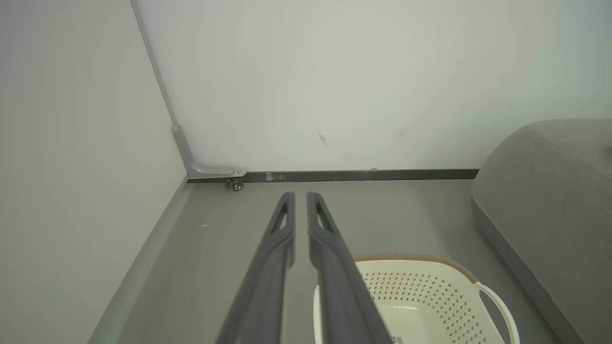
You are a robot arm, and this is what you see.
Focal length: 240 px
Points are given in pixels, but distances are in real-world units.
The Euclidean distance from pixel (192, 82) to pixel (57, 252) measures 53.1 centimeters.
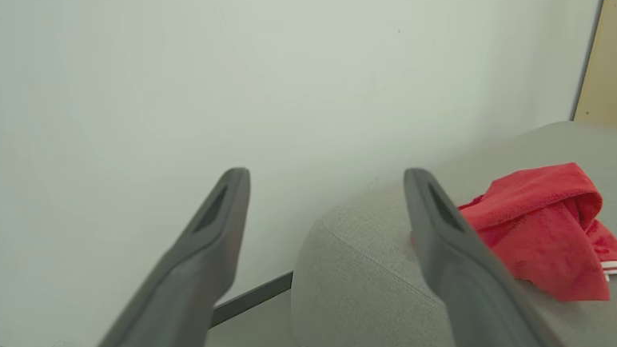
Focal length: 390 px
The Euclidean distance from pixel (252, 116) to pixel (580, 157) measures 71.2 centimeters.
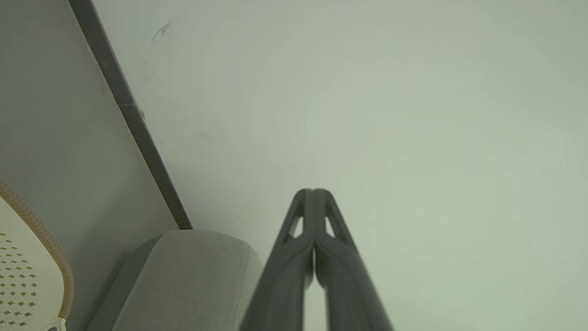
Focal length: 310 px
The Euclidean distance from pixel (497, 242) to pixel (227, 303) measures 89.2 centimeters.
